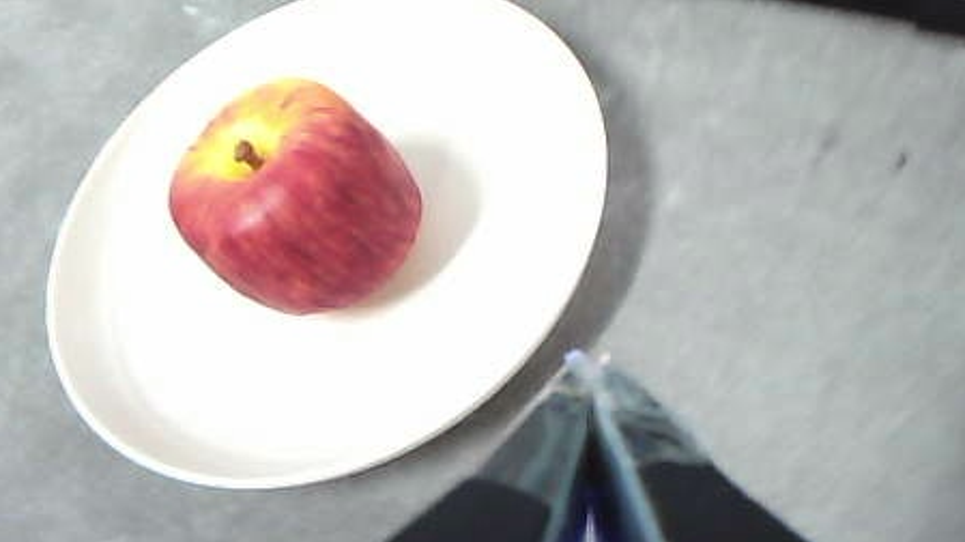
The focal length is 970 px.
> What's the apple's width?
7.4 cm
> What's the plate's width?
19.4 cm
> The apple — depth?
28.4 cm
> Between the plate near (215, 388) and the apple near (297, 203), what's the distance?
7.9 cm
